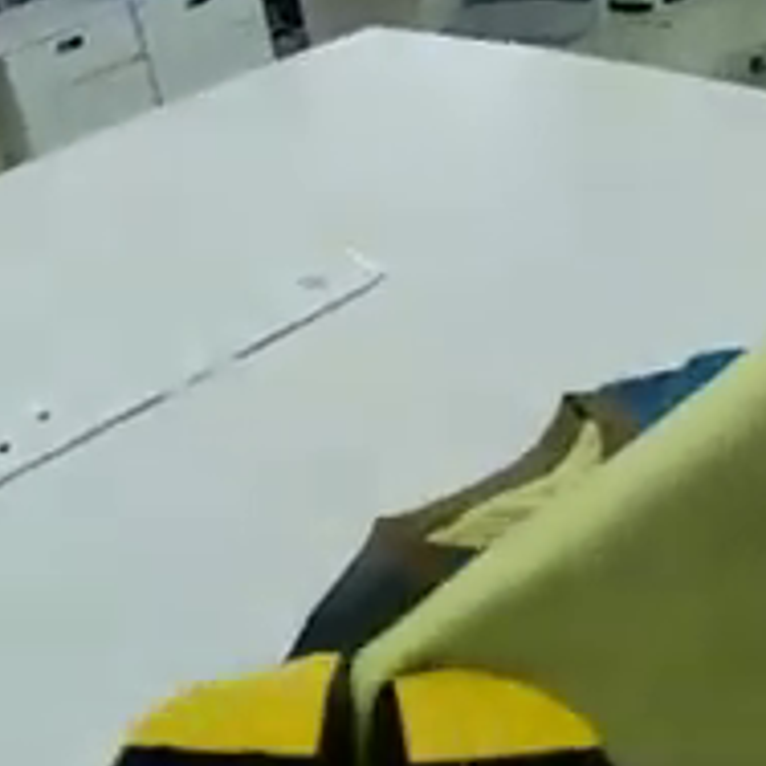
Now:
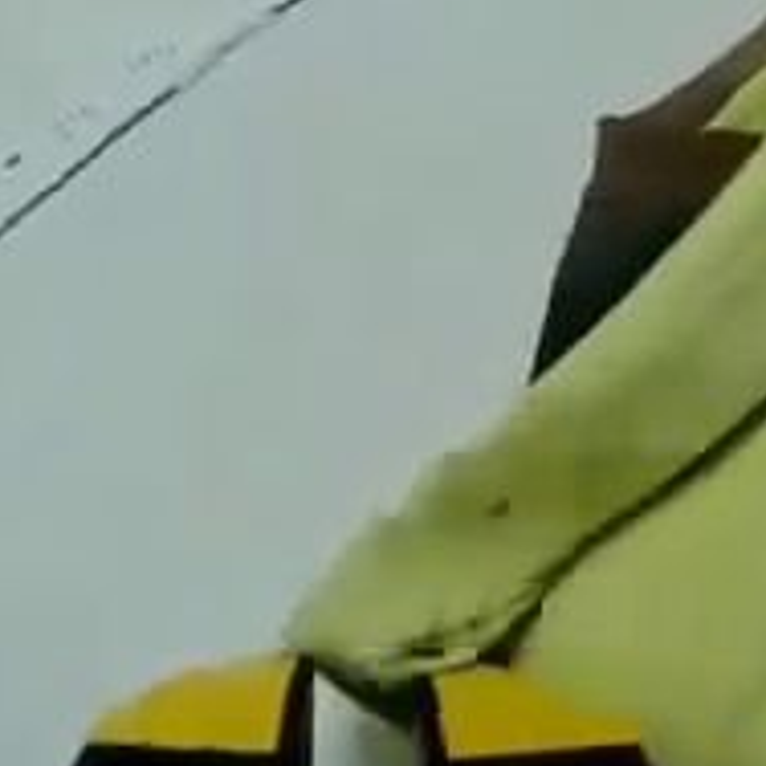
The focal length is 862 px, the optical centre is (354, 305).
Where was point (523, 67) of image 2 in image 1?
[363, 460]
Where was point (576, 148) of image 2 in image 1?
[367, 528]
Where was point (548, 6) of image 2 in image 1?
[396, 415]
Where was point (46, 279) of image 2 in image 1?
[58, 514]
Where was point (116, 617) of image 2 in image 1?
[71, 717]
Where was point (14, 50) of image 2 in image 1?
[53, 297]
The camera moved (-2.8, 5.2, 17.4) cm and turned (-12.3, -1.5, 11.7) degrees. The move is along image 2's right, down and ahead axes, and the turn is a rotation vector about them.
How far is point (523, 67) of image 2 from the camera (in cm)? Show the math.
Same point in image 1: (363, 460)
Lens distortion: too large to triangulate
Depth: about 24.0 cm
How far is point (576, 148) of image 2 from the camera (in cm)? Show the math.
Same point in image 1: (367, 528)
Lens distortion: too large to triangulate
Depth: about 20.5 cm
